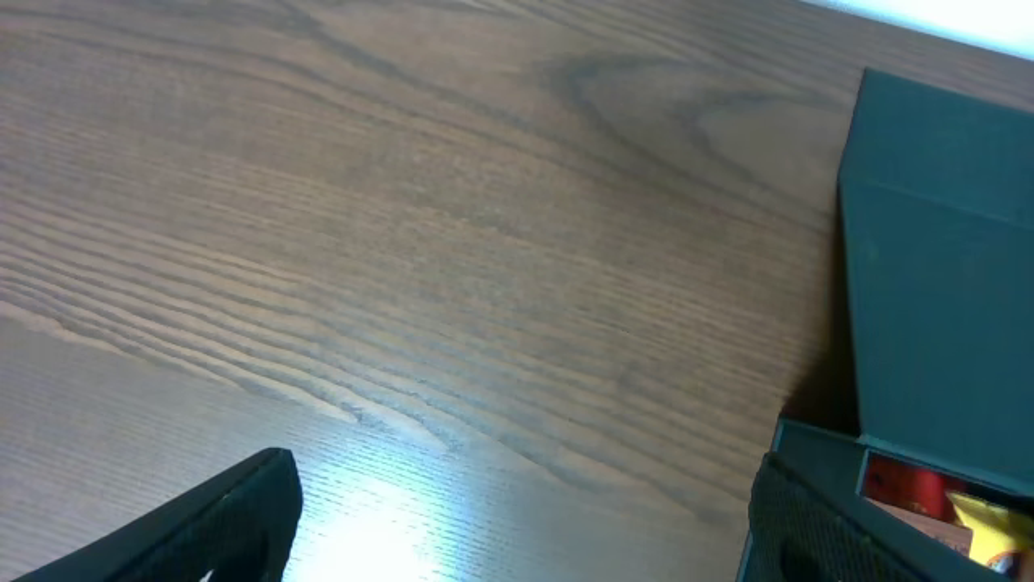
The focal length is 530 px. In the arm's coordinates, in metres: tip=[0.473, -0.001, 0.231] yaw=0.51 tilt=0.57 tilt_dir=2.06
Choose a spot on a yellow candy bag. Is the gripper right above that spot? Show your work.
Yellow candy bag: at (1004, 527)
Spot straight below the gripper: (511, 388)
Offset right in the image ≈ 0.275 m
Offset up in the image ≈ -0.070 m
Image right, in the arm's axes = (cos(yaw), sin(yaw)) = (cos(0.51), sin(0.51)) = (0.873, 0.488)
Image up, in the arm's axes = (-sin(yaw), cos(yaw)) = (-0.488, 0.873)
Move = offset right × image right + offset up × image up = 0.275 × (0.873, 0.488) + (-0.070) × (-0.488, 0.873) = (0.274, 0.073) m
New position = tip + move = (0.473, -0.001) + (0.274, 0.073) = (0.747, 0.072) m
Distance to move = √(0.274² + 0.073²) = 0.284 m
Lined up (within 0.02 m)? 0.284 ≥ 0.02, so no
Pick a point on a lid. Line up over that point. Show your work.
Lid: at (939, 154)
Spot straight below the gripper: (511, 388)
Offset right in the image ≈ 0.283 m
Offset up in the image ≈ 0.157 m
Image right, in the arm's axes = (cos(yaw), sin(yaw)) = (cos(0.51), sin(0.51)) = (0.873, 0.488)
Image up, in the arm's axes = (-sin(yaw), cos(yaw)) = (-0.488, 0.873)
Move = offset right × image right + offset up × image up = 0.283 × (0.873, 0.488) + 0.157 × (-0.488, 0.873) = (0.170, 0.275) m
New position = tip + move = (0.473, -0.001) + (0.170, 0.275) = (0.643, 0.274) m
Distance to move = √(0.170² + 0.275²) = 0.323 m
Lined up before moving (within 0.02 m)? 0.323 ≥ 0.02, so no
